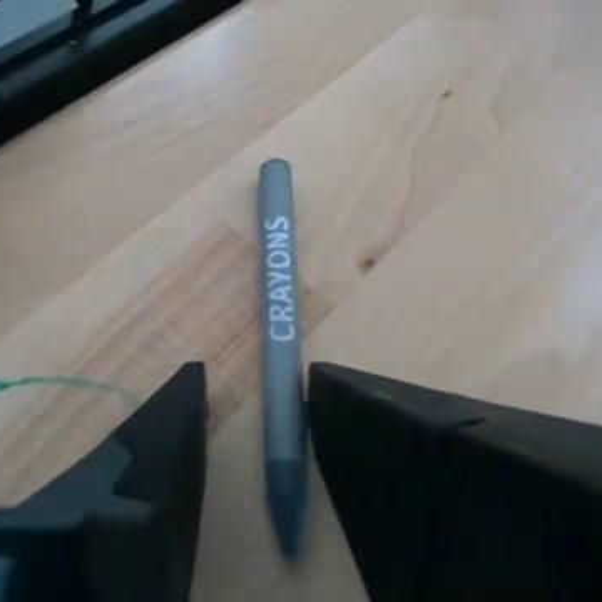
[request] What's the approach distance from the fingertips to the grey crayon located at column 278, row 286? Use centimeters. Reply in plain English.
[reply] The approach depth from the fingertips to the grey crayon located at column 278, row 286 is about 1.7 cm.
